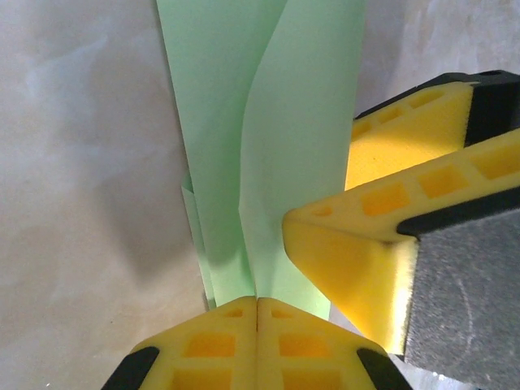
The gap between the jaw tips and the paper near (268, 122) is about 60 millimetres.
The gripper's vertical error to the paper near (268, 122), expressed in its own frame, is 48 millimetres up.
